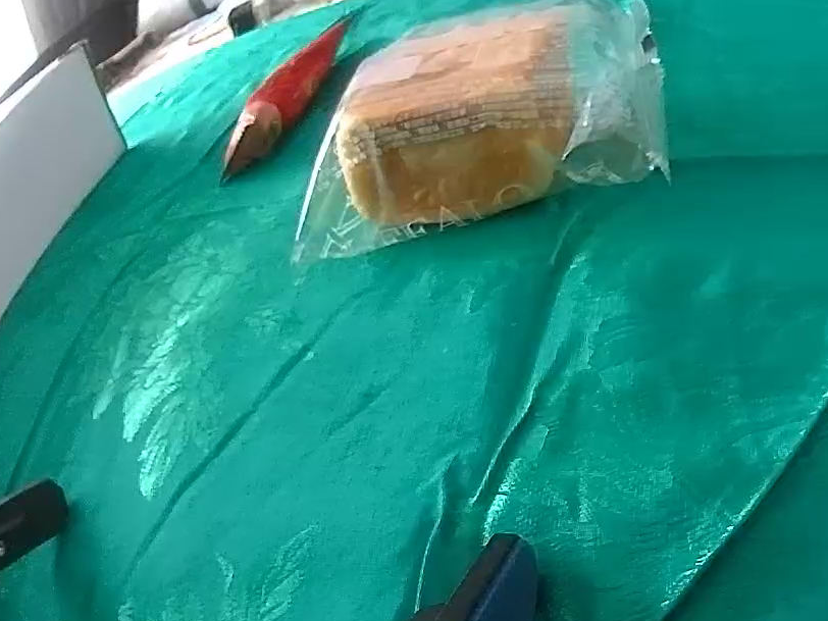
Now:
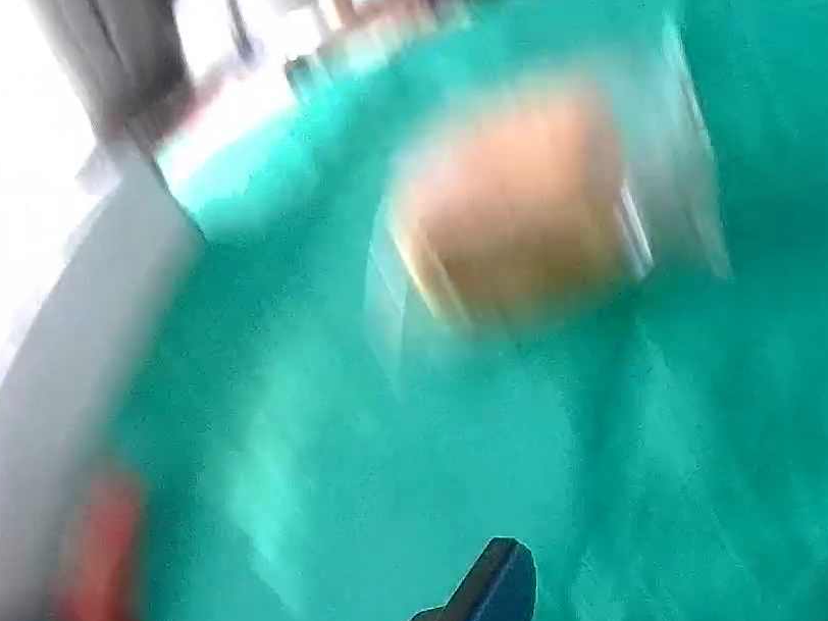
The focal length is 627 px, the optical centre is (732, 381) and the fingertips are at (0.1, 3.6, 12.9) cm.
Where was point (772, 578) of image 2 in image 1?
[700, 493]
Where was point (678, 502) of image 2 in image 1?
[603, 420]
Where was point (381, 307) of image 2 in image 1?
[305, 212]
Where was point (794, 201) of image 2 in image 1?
[740, 155]
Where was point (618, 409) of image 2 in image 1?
[544, 327]
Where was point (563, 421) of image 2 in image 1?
[485, 335]
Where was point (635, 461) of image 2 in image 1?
[559, 378]
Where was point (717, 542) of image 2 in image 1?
[642, 458]
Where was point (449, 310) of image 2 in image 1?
[378, 214]
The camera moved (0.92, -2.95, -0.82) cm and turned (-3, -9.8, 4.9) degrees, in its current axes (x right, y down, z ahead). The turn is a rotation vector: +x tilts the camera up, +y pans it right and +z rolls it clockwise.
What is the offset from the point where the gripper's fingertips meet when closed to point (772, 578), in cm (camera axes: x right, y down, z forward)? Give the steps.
Same point in image 1: (700, 493)
Lens distortion: small
Without the rotation = (700, 493) rotated by (3, 9.8, -4.9) degrees = (816, 458)
Disparity in y = 458 - 578 = -120 px
Pixels from centre = 458 - 381 = 77 px
Depth = (focal length · move down - pixels from centre · move ahead) / disparity = (627 · (-2.95) - 77 · (-0.82)) / (-120) = (-1849.65 - (-63.14)) / (-120) = -1786.51 / (-120) = 14.9 cm
Right of the camera ≈ 1.0 cm
Down from the camera ≈ 4.9 cm
From the fingertips = (right, down, depth) - fingertips = (1.0, 4.9, 14.9) - (0.1, 3.6, 12.9) = (0.9, 1.3, 2.0) cm
Between the fingers? no
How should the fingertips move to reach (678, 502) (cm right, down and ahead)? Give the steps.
Same point in image 1: (603, 420)
Lens distortion: small
Without the rotation = (603, 420) rotated by (3, 9.8, -4.9) degrees = (714, 393)
Disparity in y = 393 - 502 = -109 px
Pixels from centre = 393 - 381 = 12 px
Depth = (focal length · move down - pixels from centre · move ahead) / disparity = (627 · (-2.95) - 12 · (-0.82)) / (-109) = (-1849.65 - (-9.84)) / (-109) = -1839.81 / (-109) = 16.9 cm
Right of the camera = (x - centre x) · depth / focal length = (678 - 732) · 16.9 / 627 = -1.5 cm
Down from the camera = (y - centre y) · depth / focal length = (502 - 381) · 16.9 / 627 = 3.3 cm
From the fingertips = (right, down, depth) - fingertips = (-1.5, 3.3, 16.9) - (0.1, 3.6, 12.9) = (-1.6, -0.3, 4.0) cm
Between the fingers? no
